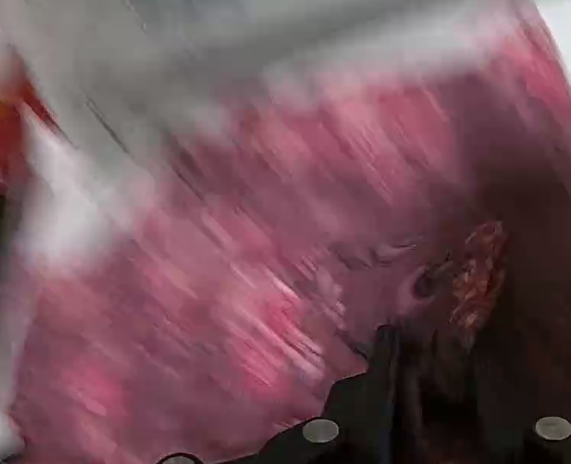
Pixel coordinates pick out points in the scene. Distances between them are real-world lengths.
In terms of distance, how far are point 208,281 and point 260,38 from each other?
140 mm

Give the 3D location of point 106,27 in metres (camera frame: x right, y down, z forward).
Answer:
(-0.140, -0.142, 0.305)

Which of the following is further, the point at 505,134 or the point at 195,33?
the point at 195,33

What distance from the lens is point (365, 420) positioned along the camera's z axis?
85 mm

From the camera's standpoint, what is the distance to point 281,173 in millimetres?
220

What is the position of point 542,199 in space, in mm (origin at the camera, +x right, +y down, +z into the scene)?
(76, -10, 126)

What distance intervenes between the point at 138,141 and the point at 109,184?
81 mm

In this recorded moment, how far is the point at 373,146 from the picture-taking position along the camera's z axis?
0.186 meters

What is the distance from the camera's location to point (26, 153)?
2.417ft

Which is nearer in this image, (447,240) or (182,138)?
(447,240)

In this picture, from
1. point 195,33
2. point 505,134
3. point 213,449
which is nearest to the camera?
point 505,134

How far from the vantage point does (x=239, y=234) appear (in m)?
0.223

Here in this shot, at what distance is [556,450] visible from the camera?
0.063 m

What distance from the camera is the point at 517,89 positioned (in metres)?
0.142

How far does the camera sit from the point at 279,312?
0.182 meters

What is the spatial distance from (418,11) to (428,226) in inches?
5.15

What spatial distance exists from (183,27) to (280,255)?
0.173 m

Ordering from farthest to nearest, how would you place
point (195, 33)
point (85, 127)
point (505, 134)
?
point (85, 127) > point (195, 33) > point (505, 134)

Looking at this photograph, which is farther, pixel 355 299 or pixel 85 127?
pixel 85 127

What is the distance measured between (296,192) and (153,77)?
0.563 ft

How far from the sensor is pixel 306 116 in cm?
22.5

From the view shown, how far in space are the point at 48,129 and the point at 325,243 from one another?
0.640 metres

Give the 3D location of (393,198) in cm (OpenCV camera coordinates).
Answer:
(3.9, -1.2, 16.8)
